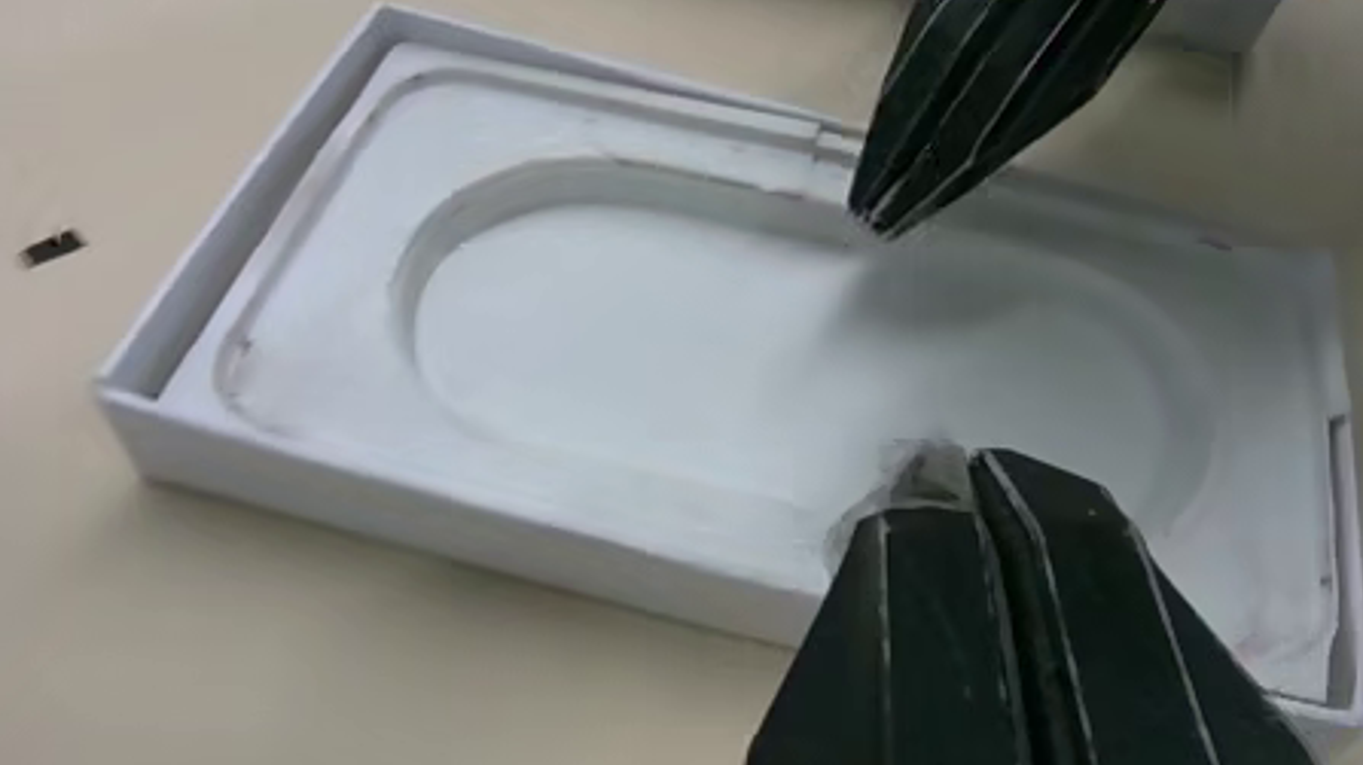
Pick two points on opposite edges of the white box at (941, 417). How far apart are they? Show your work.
Physical size ≈ 18.8 cm
Opposite edges: (205, 226), (1359, 526)
Size in pixels = √((1359 − 205)² + (526 − 226)²) = 1192 px
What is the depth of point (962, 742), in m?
0.062
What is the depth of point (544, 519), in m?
0.170
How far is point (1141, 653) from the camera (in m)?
0.067
